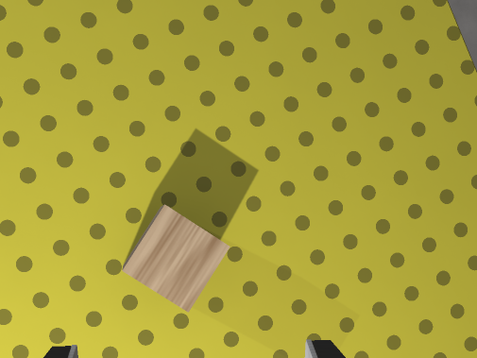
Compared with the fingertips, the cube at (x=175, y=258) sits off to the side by 0.8 cm left.
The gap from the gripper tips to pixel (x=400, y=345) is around 24.3 cm.
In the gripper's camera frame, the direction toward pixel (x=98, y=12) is up.
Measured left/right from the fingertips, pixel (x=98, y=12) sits 5.4 cm left.
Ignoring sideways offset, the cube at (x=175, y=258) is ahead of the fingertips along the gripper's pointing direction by 13.8 cm.
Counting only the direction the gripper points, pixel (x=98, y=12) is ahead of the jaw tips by 22.6 cm.
